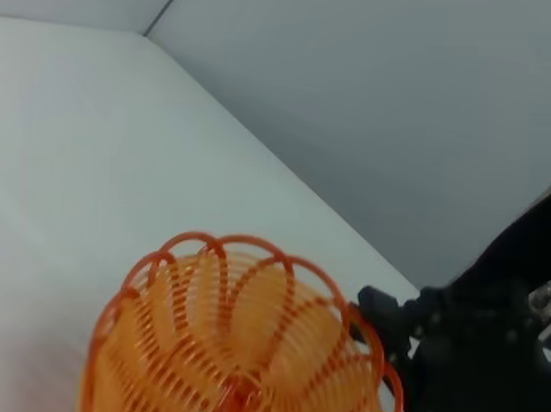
**Calculate the distance from pixel (45, 174) to pixel (322, 244). (in millimeters) Roughly is fine.**
279

**how much behind pixel (11, 126) is pixel (472, 194)
(in millimeters) Roughly is fine.**
276

**Tell me the distance between pixel (260, 62) and pixel (11, 126). (in millimeters) Roughly is fine.**
341

